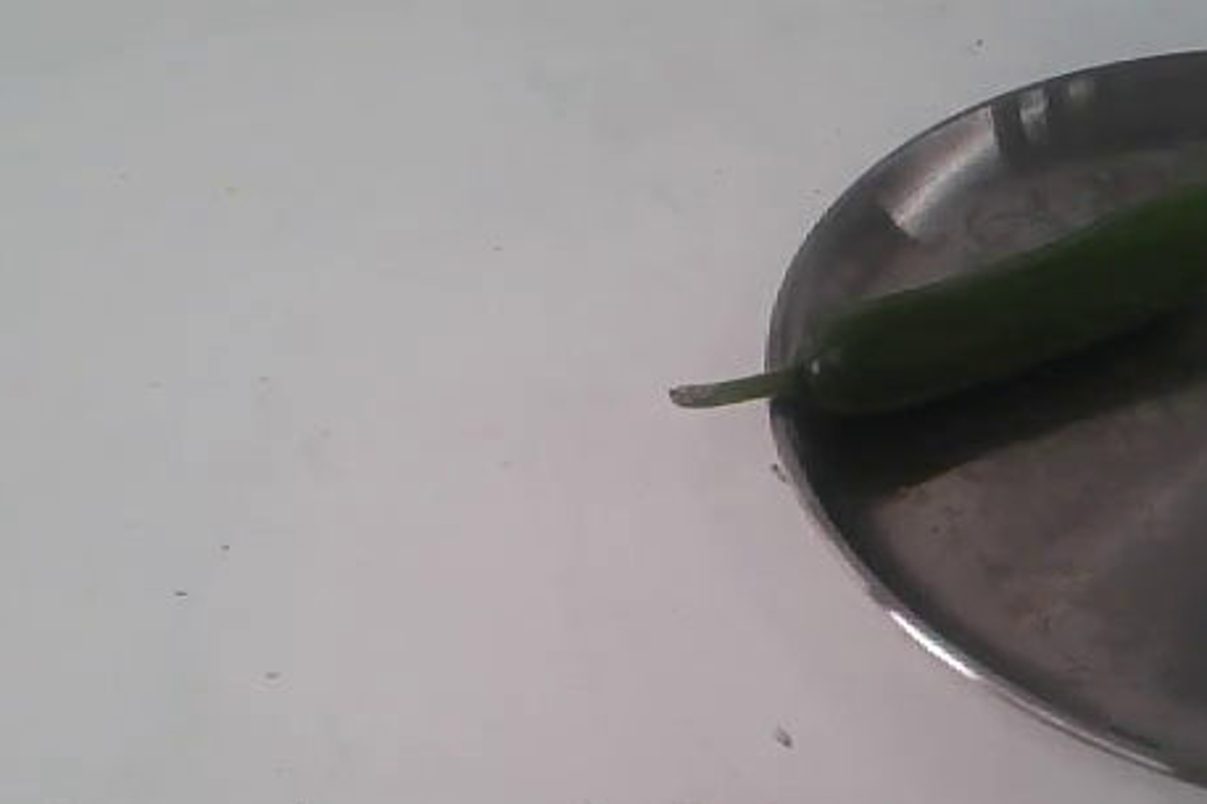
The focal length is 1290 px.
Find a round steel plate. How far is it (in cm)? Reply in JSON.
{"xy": [926, 633], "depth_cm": 25.9}
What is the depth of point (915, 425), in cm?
30.2
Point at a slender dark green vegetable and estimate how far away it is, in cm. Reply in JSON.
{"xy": [1031, 299], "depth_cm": 28.7}
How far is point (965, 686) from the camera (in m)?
0.252
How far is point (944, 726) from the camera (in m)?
0.246
